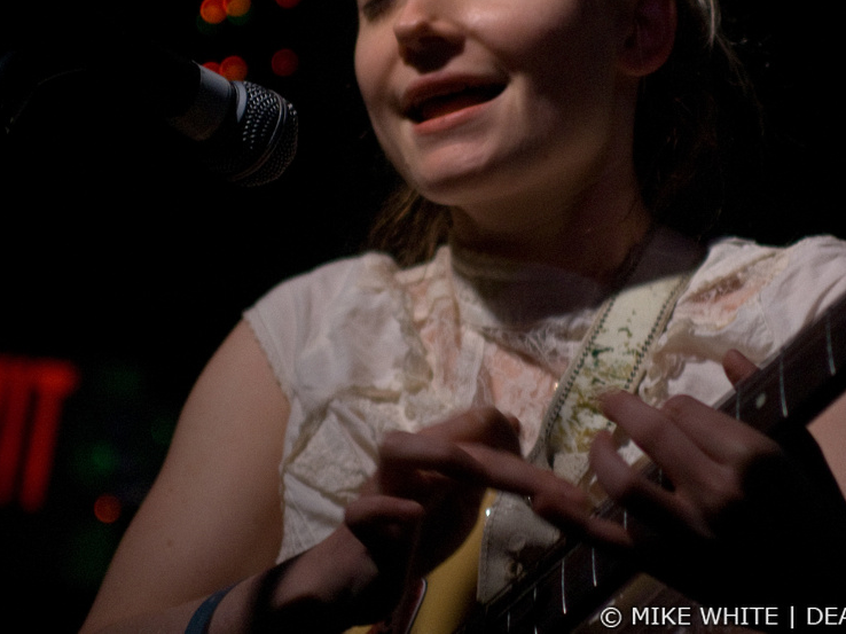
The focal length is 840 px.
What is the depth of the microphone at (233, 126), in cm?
95.5
